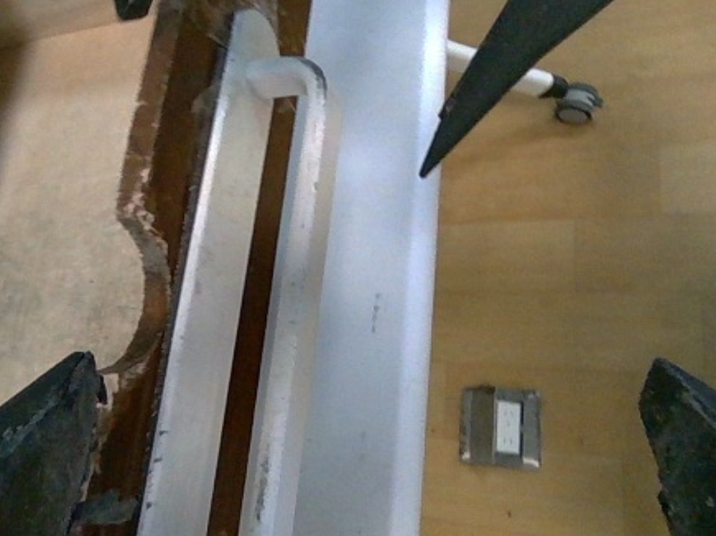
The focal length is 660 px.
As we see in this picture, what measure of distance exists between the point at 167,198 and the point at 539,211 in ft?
3.251

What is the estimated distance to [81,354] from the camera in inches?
3.60

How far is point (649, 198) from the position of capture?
104.3 cm

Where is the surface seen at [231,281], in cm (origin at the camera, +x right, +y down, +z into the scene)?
(-3.6, 0.4, 18.4)

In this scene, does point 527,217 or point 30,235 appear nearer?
point 30,235

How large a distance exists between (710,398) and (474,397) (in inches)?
38.44

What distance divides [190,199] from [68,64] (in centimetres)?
16.5

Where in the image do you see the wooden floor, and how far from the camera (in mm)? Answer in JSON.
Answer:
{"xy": [596, 283], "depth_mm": 1032}

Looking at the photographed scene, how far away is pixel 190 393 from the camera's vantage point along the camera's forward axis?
0.170m

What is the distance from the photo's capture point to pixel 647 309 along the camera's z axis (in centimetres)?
99.8

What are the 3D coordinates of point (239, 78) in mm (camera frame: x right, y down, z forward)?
(-35, -56, 189)

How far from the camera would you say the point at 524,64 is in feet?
0.452

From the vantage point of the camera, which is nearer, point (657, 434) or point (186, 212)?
point (657, 434)

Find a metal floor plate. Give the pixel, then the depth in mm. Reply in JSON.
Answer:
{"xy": [501, 428], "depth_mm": 1008}

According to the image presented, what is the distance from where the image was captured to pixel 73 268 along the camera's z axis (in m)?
0.264

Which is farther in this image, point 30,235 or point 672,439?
point 30,235

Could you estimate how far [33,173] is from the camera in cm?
28.6

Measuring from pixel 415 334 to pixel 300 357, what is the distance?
16.3cm

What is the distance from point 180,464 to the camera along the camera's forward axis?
0.168 m
